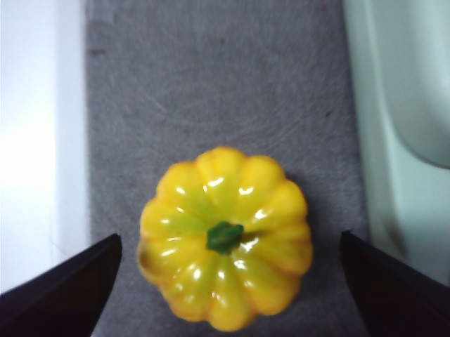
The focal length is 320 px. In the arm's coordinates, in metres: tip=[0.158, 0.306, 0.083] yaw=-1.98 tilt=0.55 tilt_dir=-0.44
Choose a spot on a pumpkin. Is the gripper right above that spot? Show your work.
Pumpkin: pixel (193, 280)
Going straight down, the gripper lands at: (233, 243)
Error right in the image ≈ -0.015 m
Error up in the image ≈ -0.013 m
Image right, in the arm's axes = (cos(yaw), sin(yaw)) = (cos(-1.98), sin(-1.98)) = (-0.398, -0.917)
Image up, in the arm's axes = (-sin(yaw), cos(yaw)) = (0.917, -0.398)
Move = error right × image right + error up × image up = -0.015 × (-0.398, -0.917) + (-0.013) × (0.917, -0.398) = (-0.006, 0.019) m
Goal = tip + move = (0.158, 0.306) + (-0.006, 0.019) = (0.152, 0.325) m
Length of the move = √((-0.006)² + 0.019²) = 0.01992 m
Lined up (within 0.02 m)? 0.01992 < 0.02, so yes
